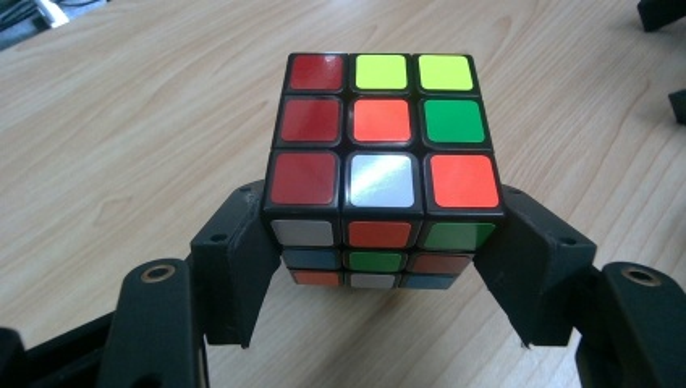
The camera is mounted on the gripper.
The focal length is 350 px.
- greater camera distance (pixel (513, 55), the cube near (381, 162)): pixel (513, 55)
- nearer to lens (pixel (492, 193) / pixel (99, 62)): pixel (492, 193)
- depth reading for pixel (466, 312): 0.143 metres
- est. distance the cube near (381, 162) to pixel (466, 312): 0.091 metres
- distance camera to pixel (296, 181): 0.083 metres
